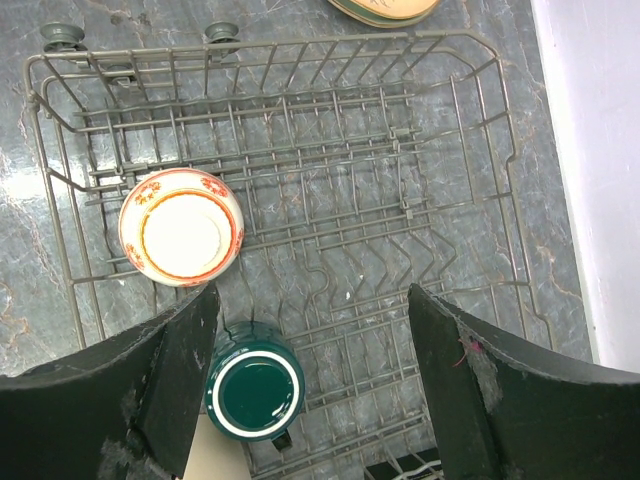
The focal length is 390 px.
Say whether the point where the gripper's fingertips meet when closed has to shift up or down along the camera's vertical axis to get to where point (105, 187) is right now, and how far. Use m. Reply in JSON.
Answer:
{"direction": "up", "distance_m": 0.072}

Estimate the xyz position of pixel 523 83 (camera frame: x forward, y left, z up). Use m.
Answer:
(0.538, -0.285, 0.219)

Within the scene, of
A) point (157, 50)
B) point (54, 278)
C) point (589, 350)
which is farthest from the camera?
point (589, 350)

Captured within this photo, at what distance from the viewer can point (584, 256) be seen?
0.555 meters

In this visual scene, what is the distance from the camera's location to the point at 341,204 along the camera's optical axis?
44.6cm

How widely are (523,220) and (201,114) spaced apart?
0.429 m

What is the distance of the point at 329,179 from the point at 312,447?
0.965ft

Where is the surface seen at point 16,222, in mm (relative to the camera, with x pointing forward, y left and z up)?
(352, 275, 17)

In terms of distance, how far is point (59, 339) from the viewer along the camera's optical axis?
35.7cm

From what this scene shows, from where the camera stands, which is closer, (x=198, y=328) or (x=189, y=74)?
(x=198, y=328)

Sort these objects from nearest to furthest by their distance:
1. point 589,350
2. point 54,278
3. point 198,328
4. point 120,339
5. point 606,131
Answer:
point 120,339
point 198,328
point 54,278
point 606,131
point 589,350

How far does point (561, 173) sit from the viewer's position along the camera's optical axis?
0.550 m

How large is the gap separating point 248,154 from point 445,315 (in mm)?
342

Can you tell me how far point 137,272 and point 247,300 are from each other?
11.1 cm

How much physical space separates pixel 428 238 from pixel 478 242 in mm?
75

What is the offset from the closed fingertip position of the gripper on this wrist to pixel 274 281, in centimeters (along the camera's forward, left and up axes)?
(27.0, 4.5, -2.3)

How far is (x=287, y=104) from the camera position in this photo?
0.434 m

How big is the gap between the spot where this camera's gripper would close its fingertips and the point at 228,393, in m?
0.199

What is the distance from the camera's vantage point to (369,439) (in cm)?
44.2

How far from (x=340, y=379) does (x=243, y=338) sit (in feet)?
0.497

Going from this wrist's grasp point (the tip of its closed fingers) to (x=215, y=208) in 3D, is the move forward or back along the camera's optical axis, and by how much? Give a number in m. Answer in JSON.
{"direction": "forward", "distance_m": 0.190}

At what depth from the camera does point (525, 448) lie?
6.8 cm

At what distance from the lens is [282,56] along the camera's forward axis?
43.7 cm

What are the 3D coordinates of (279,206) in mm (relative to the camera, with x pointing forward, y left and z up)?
(425, 42, 37)

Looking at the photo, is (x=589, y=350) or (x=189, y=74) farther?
(x=589, y=350)

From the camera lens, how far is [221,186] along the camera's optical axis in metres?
0.359
